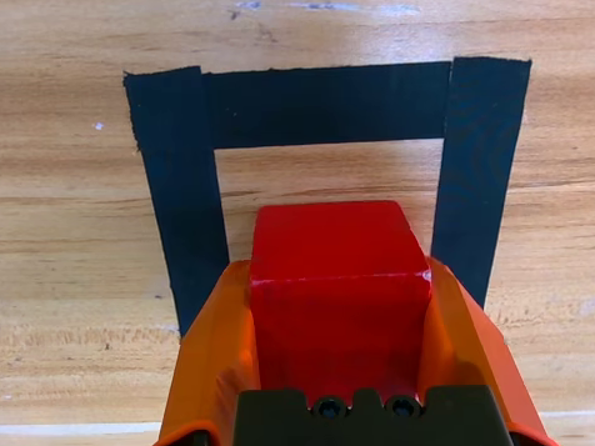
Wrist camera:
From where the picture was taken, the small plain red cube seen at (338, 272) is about 4 inches away.
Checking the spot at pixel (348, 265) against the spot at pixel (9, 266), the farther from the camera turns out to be the spot at pixel (9, 266).
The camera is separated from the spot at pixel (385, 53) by 5 inches.
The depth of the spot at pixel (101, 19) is 5 inches.
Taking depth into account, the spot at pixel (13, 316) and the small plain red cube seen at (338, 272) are 5 inches apart.
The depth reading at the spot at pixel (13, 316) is 6 inches.
